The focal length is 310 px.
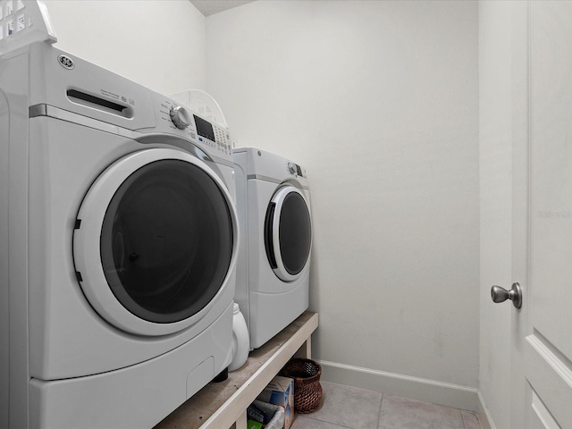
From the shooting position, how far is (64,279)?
0.61m

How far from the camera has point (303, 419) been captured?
5.05 feet

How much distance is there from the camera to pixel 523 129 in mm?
742

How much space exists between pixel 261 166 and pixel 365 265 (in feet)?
2.91

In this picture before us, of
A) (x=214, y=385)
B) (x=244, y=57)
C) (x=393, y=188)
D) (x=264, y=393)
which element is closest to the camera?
(x=214, y=385)

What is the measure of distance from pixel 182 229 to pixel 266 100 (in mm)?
1435

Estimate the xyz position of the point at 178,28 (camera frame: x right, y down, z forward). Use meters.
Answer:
(-0.69, -1.20, 1.97)

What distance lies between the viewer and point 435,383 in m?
1.65

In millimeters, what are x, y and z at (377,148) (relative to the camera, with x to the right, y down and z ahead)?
(531, -381, 1775)

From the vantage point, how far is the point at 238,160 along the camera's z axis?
4.42ft

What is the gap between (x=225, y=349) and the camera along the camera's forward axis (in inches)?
41.3

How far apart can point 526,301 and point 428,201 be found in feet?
3.35

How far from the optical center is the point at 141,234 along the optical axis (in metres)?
0.75

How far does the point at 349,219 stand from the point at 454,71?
0.96 metres

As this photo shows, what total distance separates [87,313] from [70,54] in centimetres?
53

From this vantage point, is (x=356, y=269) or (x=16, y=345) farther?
(x=356, y=269)

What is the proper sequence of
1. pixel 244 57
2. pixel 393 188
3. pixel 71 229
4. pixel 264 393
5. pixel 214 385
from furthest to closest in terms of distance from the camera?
1. pixel 244 57
2. pixel 393 188
3. pixel 264 393
4. pixel 214 385
5. pixel 71 229

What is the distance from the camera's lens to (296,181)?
170 centimetres

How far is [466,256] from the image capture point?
5.27 feet

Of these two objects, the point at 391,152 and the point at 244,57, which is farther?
the point at 244,57

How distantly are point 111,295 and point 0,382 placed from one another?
1.03 ft

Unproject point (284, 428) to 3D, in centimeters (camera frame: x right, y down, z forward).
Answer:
(-1, 96, 138)

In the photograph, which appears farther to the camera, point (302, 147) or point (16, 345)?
point (302, 147)
